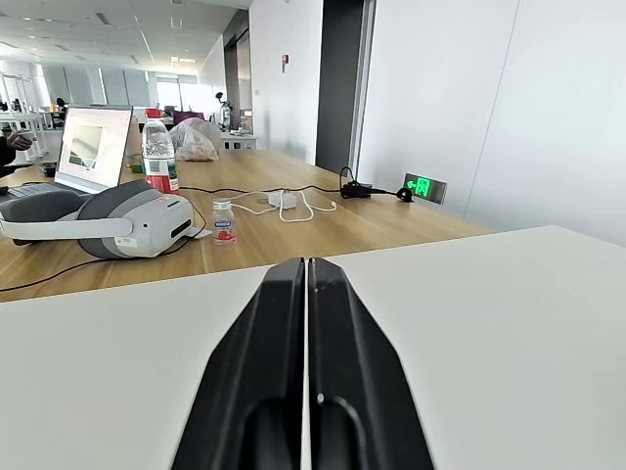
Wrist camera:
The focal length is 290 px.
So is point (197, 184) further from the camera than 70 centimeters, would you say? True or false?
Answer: True
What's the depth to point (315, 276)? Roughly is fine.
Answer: The camera is 8 centimeters from point (315, 276).
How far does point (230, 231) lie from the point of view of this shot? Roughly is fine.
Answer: Somewhere near 52 centimeters.
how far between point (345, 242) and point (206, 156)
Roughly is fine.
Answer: Approximately 97 centimeters.
